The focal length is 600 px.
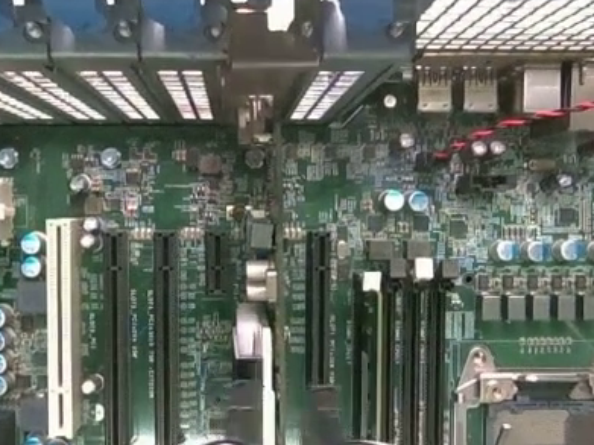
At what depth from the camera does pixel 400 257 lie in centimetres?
24.5

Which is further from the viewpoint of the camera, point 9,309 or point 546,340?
point 546,340

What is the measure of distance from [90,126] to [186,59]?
11.4 cm

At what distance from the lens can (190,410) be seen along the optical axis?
0.238m

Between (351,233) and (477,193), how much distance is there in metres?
0.053

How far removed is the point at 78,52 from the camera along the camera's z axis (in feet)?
0.422

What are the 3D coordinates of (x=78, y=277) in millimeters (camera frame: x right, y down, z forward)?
(-86, 22, 228)

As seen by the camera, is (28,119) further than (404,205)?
No

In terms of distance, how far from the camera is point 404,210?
0.246 metres

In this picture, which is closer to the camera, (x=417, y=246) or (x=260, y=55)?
(x=260, y=55)

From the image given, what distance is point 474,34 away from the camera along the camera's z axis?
19.2 cm

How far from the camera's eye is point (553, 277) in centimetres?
25.3

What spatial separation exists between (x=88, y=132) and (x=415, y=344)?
0.156 m

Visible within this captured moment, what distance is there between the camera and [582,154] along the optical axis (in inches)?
9.96

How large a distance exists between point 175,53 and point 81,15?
22mm

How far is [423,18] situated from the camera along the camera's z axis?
0.173 meters

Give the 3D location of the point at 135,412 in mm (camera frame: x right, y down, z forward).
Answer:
(-65, 76, 235)

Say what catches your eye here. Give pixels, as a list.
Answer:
- gpu [268, 322]
